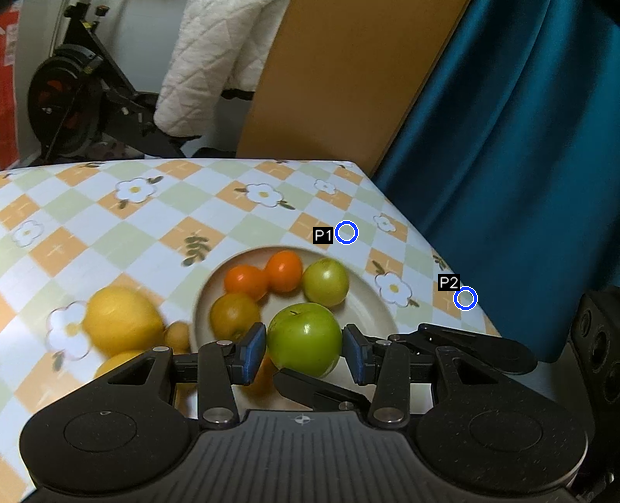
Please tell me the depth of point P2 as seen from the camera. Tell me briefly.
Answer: Roughly 409 millimeters.
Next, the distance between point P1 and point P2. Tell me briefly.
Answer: Approximately 221 millimeters.
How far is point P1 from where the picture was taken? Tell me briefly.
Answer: Looks like 410 millimeters.
